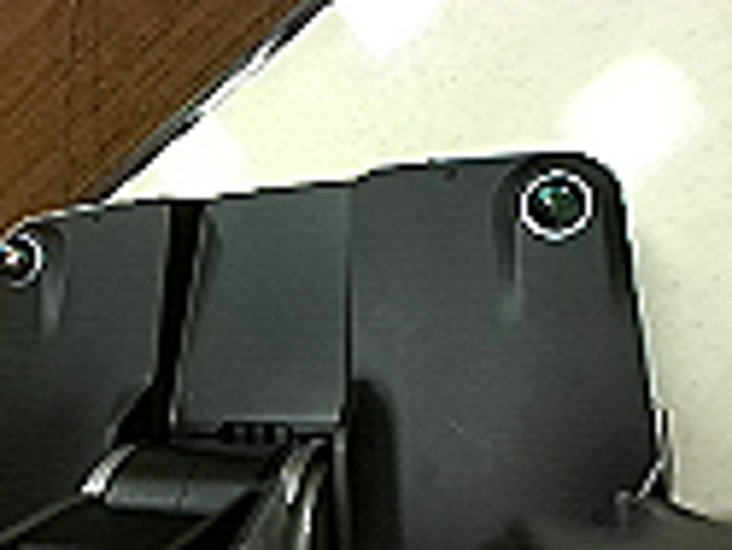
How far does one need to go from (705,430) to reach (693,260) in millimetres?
199

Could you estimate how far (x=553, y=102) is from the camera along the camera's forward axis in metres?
0.70

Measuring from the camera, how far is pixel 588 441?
37.5cm

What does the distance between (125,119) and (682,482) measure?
0.95 m

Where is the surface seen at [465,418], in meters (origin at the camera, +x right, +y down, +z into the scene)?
(0.074, 0.107, 0.394)

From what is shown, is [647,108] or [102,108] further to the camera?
[102,108]

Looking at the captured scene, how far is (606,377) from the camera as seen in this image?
0.38 meters

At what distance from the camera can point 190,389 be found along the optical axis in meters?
0.47

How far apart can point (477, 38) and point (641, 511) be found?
25.22 inches

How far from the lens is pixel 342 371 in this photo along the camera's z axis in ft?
1.39

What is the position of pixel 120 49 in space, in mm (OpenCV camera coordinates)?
(-416, -383, 902)

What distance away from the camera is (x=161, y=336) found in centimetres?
47.9

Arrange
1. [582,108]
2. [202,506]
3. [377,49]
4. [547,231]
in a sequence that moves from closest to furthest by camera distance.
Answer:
[202,506] → [547,231] → [582,108] → [377,49]

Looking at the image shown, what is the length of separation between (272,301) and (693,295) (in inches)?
19.68

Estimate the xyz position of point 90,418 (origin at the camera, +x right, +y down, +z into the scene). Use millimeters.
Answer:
(-249, 130, 482)

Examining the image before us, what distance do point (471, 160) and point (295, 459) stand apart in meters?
0.27

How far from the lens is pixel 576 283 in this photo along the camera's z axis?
1.317 feet

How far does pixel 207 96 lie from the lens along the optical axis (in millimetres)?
839

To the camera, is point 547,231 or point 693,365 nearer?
point 547,231

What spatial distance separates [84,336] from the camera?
1.657 ft

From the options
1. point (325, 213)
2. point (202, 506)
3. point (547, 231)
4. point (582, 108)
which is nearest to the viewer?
point (202, 506)

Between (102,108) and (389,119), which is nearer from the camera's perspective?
(389,119)

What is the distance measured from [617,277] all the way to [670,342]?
297 millimetres
